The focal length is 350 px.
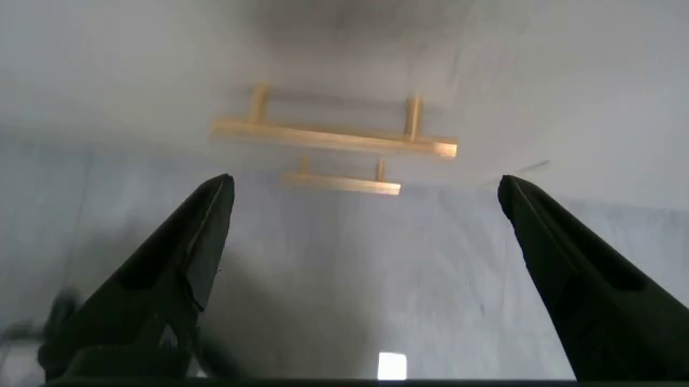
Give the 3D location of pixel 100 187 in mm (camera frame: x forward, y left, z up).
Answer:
(656, 454, 10)

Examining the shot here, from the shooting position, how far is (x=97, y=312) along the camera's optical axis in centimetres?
6.8

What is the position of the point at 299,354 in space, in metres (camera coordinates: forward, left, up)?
(0.628, 0.077, -0.289)

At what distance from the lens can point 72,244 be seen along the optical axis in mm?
646

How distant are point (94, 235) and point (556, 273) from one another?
76.0cm

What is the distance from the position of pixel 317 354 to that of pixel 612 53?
0.605 m

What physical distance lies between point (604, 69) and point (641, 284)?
6.33 inches

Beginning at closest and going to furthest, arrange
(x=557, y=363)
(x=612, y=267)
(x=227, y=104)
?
(x=612, y=267), (x=227, y=104), (x=557, y=363)

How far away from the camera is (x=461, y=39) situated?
6.71 inches

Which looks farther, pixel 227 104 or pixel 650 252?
pixel 650 252

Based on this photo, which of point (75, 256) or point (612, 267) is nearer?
point (612, 267)

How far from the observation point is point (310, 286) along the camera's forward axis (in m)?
0.619

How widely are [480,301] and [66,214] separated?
30.60 inches

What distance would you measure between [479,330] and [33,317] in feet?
2.621

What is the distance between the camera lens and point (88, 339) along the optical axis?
64 mm

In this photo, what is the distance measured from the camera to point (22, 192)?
26.10 inches

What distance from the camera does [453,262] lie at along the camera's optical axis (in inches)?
24.78

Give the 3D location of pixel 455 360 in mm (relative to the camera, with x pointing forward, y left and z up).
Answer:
(610, -197, -293)

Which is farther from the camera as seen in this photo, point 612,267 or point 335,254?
point 335,254

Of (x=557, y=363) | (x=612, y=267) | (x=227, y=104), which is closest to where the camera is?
(x=612, y=267)

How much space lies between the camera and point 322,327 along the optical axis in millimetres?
626

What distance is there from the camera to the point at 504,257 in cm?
63.3

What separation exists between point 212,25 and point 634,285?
18.9 cm
